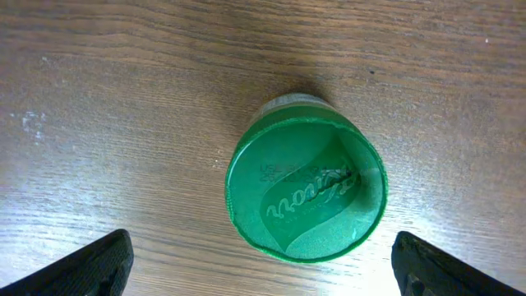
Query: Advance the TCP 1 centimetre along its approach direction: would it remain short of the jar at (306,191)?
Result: yes
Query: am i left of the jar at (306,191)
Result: yes
